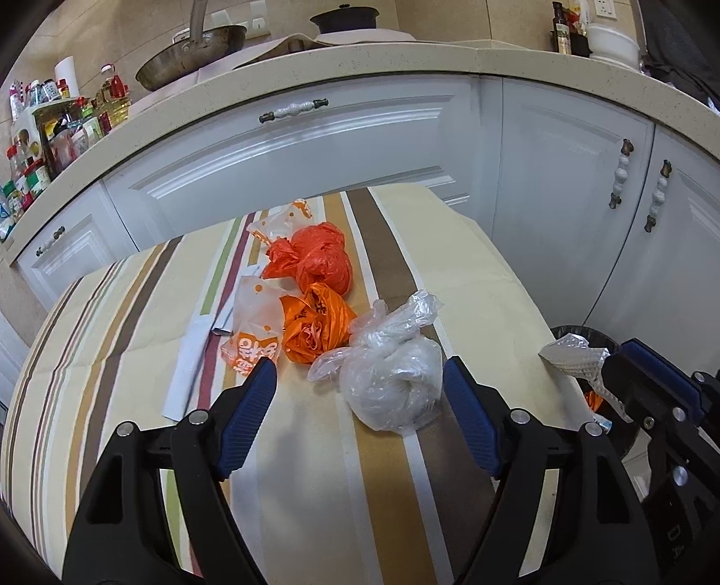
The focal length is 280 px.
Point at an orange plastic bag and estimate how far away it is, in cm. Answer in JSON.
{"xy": [318, 319], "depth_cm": 15.6}
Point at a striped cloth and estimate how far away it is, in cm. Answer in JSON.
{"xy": [331, 500], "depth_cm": 11.0}
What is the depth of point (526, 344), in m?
0.157
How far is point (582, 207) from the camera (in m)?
0.369
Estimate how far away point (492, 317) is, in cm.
17.7
